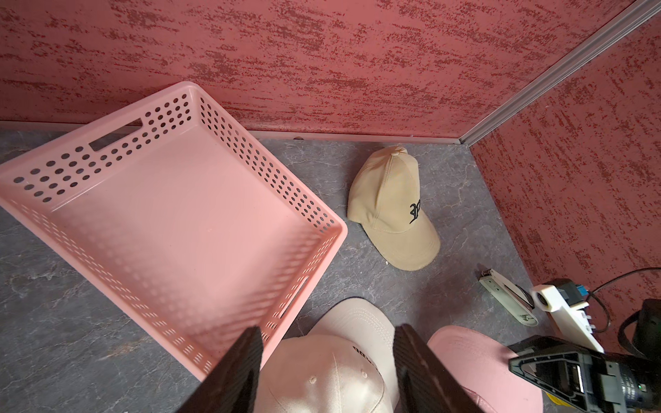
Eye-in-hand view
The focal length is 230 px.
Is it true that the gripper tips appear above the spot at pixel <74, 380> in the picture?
yes
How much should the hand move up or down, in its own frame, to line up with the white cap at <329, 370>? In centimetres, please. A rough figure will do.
down: 20 cm
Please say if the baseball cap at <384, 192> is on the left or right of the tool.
right
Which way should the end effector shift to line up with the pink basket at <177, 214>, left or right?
left
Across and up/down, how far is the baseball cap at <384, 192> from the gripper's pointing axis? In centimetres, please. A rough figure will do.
right: 11 cm, down: 9 cm
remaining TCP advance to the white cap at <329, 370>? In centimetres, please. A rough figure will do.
10 cm
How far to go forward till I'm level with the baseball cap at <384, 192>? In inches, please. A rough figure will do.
13 in
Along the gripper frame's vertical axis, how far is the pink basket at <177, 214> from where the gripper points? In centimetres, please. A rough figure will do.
down: 9 cm
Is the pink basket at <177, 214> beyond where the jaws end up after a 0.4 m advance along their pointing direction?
no
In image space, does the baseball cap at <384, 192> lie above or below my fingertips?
above
